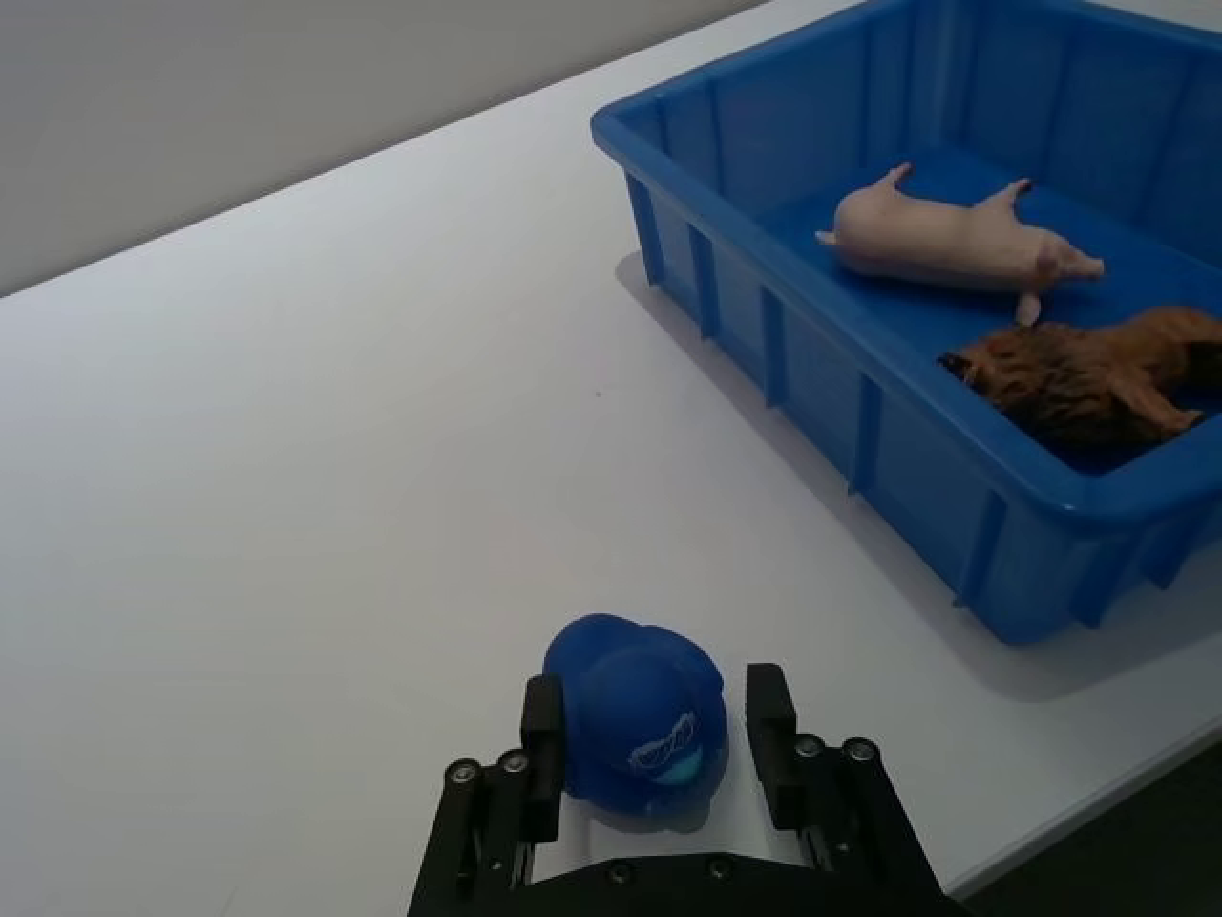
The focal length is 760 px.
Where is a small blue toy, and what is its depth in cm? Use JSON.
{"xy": [634, 713], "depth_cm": 15.5}
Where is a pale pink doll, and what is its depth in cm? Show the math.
Pixel: (949, 228)
Endpoints: (846, 195), (1101, 275)
Apparent span = sqrt((1101 - 846)^2 + (275 - 195)^2) = 267 px
Physical span ≈ 9.1 cm
Distance from the camera = focal length * physical span / apparent span = 760 * 9.1 / 267 = 25.9 cm
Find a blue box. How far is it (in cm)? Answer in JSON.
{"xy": [869, 409], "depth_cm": 19.8}
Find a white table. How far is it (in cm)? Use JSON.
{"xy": [289, 423], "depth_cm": 30.2}
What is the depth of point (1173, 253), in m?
0.273
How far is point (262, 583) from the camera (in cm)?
24.7
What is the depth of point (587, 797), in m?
0.172
